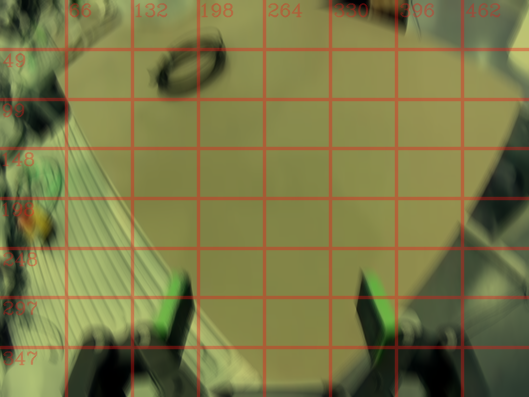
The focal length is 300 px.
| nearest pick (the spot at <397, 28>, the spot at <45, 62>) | spot at <397, 28> |
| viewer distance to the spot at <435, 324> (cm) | 96 |
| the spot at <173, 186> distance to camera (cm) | 42 |
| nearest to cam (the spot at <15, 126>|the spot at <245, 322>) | spot at <245, 322> |
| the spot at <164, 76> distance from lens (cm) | 55 |
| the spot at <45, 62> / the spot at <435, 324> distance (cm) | 261 |
